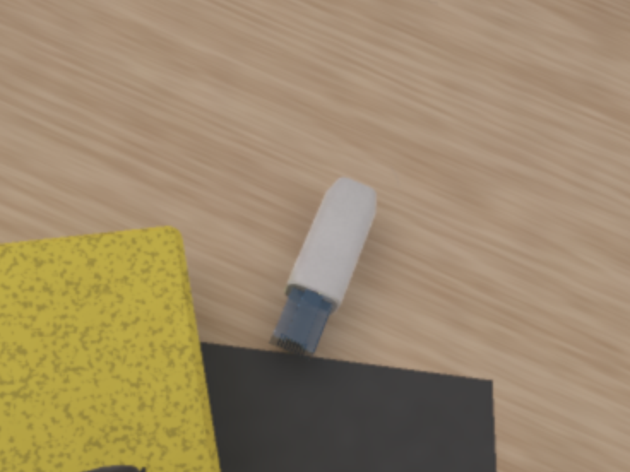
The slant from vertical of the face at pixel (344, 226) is 90 deg.
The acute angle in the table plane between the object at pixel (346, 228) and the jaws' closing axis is 70 deg.
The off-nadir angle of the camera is 29 deg.
